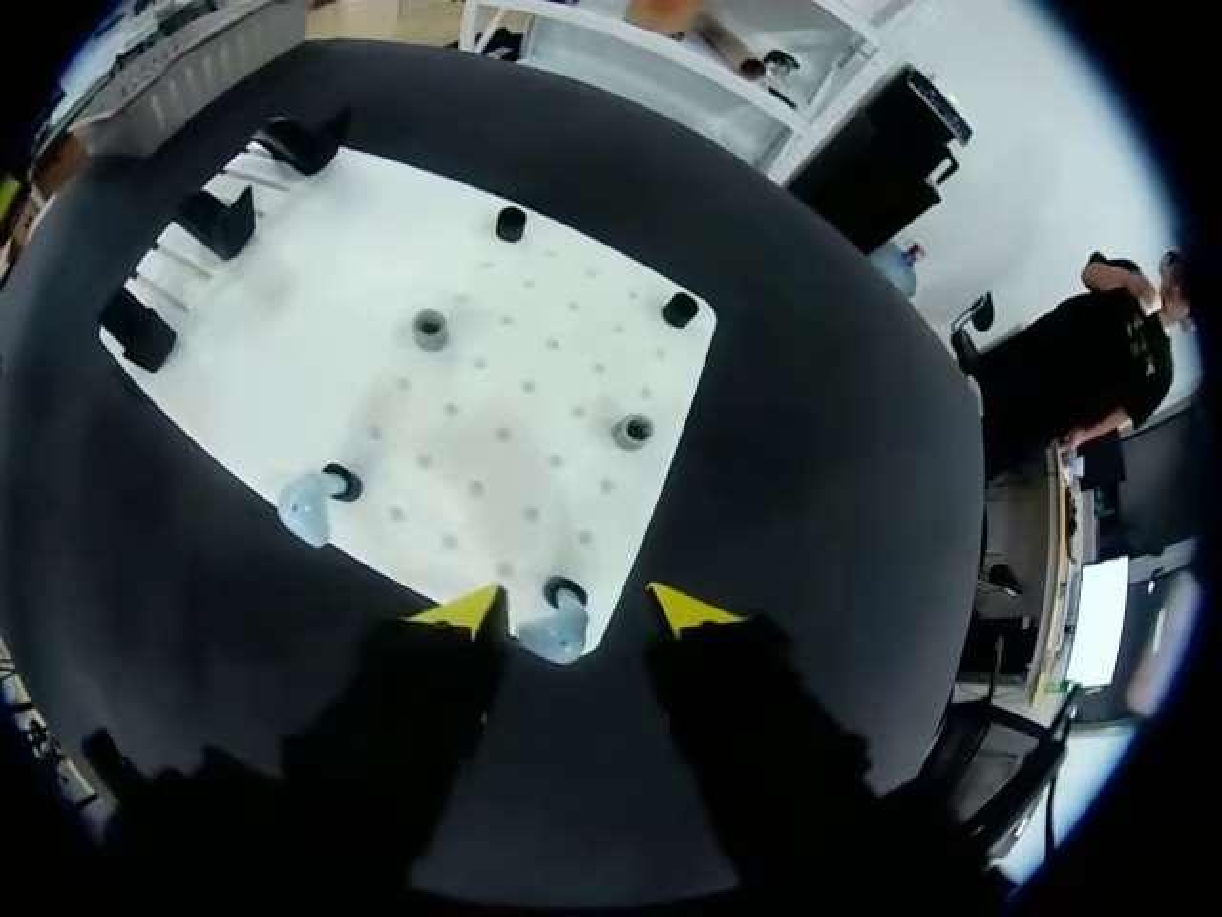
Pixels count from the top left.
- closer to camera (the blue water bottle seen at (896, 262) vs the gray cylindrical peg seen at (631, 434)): The gray cylindrical peg.
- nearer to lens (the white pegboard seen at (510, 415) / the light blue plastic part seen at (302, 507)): The light blue plastic part.
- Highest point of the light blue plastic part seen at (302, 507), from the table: 4 cm.
